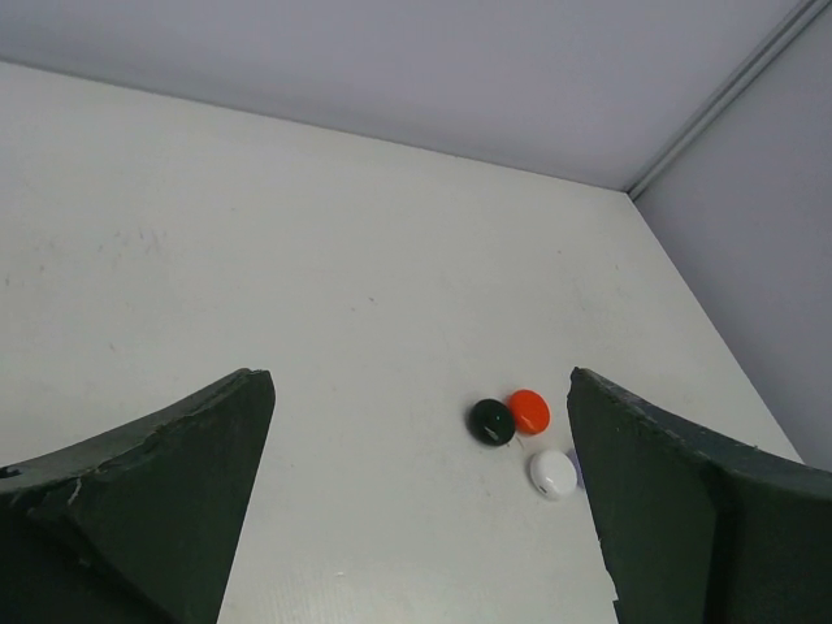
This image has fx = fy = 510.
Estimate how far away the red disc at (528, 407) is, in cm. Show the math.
True size ≈ 4.6 cm
Edge pixels: (522, 390), (538, 433)
Size in pixels = √((538 − 522)² + (433 − 390)²) = 46 px
Distance from the camera = focal length × true size / size in pixels = 510 × 4.6 / 46 = 51.0 cm
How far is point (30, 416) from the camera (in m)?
0.35
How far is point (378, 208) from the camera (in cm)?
64.7
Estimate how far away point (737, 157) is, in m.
0.85
